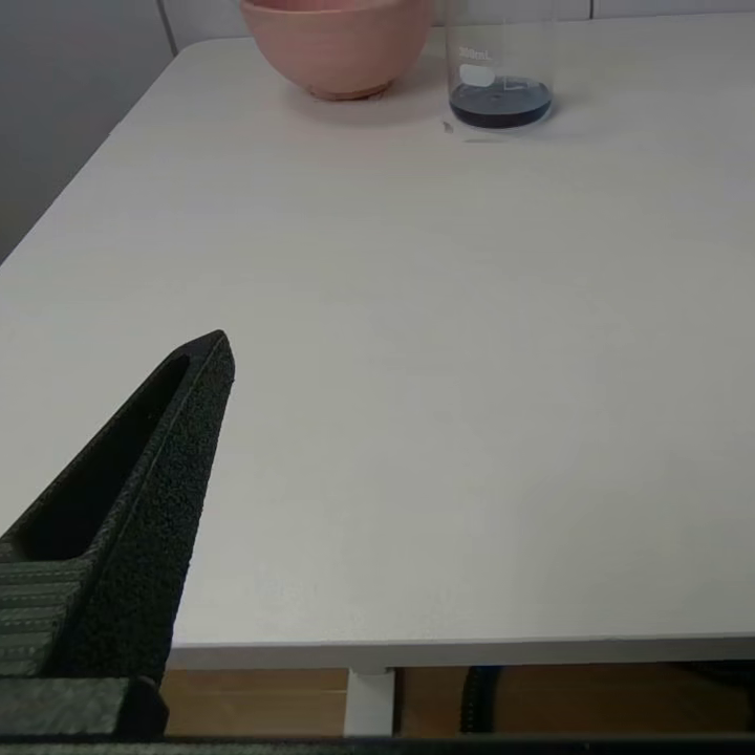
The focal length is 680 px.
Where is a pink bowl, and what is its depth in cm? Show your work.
Position in the image: (341, 45)
Edges: (260, 49), (421, 49)
Span in pixels = 421 - 260 = 161 px
Physical span ≈ 11.5 cm
Distance = focal length * physical span / span in pixels = 680 * 11.5 / 161 = 48.6 cm
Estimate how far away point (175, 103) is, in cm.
52.5
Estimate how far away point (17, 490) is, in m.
0.268
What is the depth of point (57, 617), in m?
0.067
